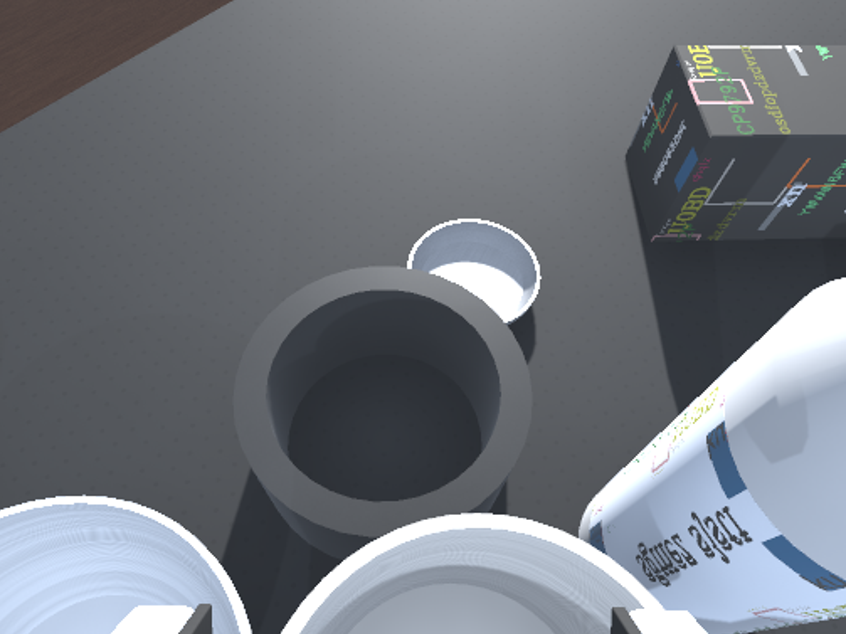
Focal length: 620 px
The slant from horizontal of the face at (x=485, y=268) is 0 degrees.
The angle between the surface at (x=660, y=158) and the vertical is 0 degrees.
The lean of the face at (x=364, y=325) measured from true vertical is 0 degrees.
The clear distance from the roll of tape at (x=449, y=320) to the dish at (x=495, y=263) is 0.006 m.
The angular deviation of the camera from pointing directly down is 32 degrees.
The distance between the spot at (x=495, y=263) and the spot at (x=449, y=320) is 0.071 m.
